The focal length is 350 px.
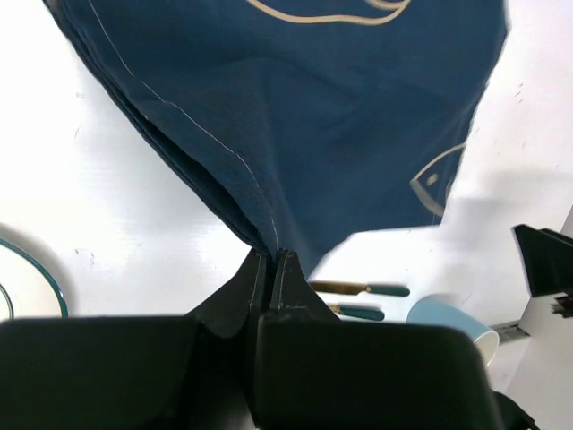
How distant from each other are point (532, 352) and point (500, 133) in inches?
22.31

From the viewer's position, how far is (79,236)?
0.286 metres

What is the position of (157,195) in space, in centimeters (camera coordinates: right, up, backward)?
(-11.2, 1.9, -30.3)

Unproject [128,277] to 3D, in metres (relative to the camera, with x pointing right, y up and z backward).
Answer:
(-0.143, -0.053, -0.317)

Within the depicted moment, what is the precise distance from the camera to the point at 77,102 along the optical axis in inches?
9.97

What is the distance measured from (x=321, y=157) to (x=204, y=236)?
0.455 feet

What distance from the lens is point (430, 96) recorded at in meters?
0.397

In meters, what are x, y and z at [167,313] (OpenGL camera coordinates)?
(-0.118, -0.094, -0.348)

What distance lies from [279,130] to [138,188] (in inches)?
5.24

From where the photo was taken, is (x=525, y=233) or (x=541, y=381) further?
(x=541, y=381)

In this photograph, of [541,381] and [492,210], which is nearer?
[492,210]

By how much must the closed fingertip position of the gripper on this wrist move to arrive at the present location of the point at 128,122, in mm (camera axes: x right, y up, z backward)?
(-117, 91, -123)

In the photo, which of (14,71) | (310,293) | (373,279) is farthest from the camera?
(373,279)

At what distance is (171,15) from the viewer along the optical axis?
0.833 feet

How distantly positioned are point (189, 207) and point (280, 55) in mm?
155

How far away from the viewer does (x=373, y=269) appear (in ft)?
1.525

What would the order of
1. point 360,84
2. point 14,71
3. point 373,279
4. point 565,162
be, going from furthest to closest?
point 565,162 > point 373,279 > point 360,84 > point 14,71

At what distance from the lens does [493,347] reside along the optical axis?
19.44 inches

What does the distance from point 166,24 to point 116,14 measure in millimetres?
33

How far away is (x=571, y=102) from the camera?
1.766ft

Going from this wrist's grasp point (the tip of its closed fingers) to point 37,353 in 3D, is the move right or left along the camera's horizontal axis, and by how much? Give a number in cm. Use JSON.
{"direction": "left", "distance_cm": 1.7}

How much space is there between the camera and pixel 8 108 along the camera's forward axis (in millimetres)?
237

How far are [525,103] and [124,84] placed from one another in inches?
20.31

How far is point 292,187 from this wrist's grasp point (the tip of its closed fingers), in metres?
0.197

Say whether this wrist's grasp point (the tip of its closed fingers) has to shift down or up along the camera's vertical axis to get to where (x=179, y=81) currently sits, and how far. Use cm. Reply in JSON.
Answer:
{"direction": "up", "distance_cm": 12.2}

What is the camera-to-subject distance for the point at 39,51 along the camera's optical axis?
0.234 m
